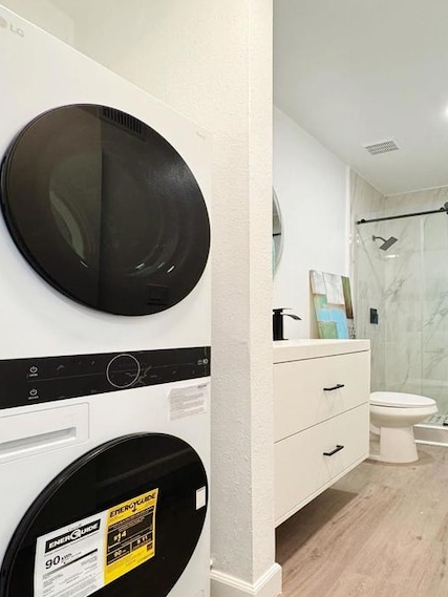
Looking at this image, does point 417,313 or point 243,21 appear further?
point 417,313

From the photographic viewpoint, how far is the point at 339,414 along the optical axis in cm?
200

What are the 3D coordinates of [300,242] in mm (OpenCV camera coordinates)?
(511, -355, 2944)

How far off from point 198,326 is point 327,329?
1.94m

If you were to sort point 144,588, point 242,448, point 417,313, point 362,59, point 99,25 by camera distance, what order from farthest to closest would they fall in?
point 417,313 → point 362,59 → point 99,25 → point 242,448 → point 144,588

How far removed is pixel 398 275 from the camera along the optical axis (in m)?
3.88

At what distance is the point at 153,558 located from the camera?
1052 millimetres

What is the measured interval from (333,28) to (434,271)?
229cm

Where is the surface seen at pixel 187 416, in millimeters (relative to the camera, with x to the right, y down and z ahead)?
(-98, 323, 1193)

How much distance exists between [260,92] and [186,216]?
573 millimetres

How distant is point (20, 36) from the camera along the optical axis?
945 millimetres

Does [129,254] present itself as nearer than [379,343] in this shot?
Yes

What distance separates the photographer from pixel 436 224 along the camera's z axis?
367cm

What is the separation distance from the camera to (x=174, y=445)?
3.70ft

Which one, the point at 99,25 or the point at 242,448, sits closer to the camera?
the point at 242,448

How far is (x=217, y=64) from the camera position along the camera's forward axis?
5.02ft

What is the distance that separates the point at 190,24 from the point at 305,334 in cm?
188

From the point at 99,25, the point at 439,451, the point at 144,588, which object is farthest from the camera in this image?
the point at 439,451

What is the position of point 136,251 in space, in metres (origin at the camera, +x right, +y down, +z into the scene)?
(-0.20, -0.11, 1.08)

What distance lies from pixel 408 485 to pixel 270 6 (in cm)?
237

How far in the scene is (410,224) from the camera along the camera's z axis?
3777 mm

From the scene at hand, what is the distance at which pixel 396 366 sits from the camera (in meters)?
3.75

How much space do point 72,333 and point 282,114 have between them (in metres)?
2.28
